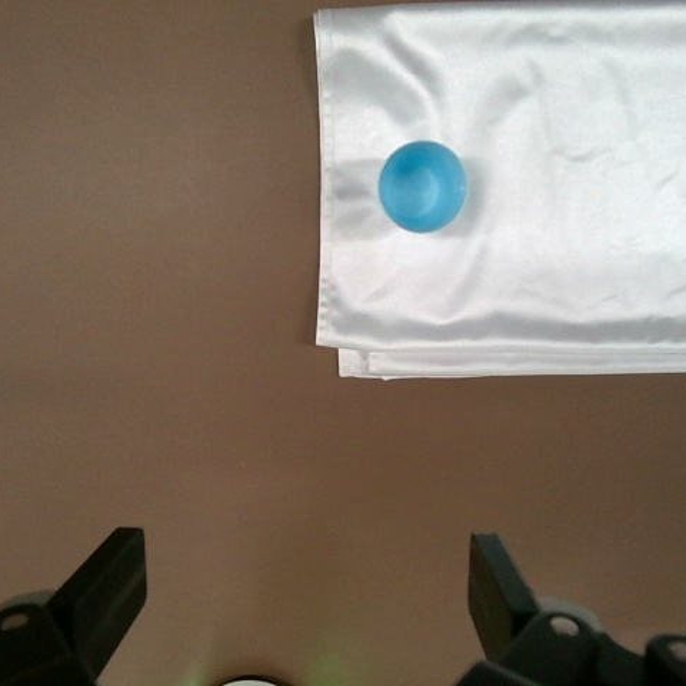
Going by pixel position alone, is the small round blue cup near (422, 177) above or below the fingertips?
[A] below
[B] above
B
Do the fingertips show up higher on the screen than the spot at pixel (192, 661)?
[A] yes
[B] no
A
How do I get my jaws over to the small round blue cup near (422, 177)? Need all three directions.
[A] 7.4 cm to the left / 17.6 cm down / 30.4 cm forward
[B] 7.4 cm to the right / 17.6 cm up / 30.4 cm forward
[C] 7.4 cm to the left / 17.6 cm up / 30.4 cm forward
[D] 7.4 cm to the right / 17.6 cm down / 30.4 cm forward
B
